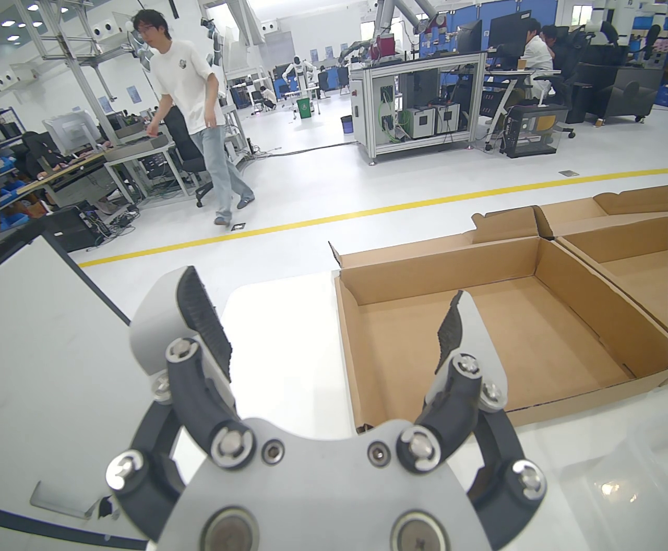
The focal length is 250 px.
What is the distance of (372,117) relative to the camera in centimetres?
262.5

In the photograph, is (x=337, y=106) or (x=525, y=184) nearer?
(x=525, y=184)

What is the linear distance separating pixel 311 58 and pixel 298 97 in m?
0.87

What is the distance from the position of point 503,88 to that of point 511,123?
1.859 feet

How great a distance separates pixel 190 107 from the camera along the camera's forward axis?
1762mm

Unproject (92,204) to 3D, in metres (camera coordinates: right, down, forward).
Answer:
(-2.979, -0.948, 3.007)

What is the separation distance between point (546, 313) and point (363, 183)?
2.43 meters

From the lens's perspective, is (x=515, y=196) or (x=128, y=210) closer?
(x=515, y=196)

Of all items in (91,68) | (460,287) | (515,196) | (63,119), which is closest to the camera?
(460,287)

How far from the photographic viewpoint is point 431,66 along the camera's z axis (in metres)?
2.40

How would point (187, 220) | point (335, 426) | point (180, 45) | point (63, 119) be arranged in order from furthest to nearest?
1. point (63, 119)
2. point (187, 220)
3. point (180, 45)
4. point (335, 426)

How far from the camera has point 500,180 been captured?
212.5cm

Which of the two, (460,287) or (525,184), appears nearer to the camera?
(460,287)

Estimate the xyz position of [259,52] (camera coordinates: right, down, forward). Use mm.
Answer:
(-1421, -4834, 5056)

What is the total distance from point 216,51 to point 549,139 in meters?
4.38

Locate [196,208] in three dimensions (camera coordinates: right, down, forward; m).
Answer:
(-1.470, -0.799, 2.798)

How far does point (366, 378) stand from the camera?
0.878ft

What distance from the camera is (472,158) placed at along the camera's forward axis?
2541 millimetres

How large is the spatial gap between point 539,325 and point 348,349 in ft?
0.87

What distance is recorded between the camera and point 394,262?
1.249 feet

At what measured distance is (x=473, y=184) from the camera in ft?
7.06

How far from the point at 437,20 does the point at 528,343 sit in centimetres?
366.8

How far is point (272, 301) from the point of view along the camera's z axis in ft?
1.49
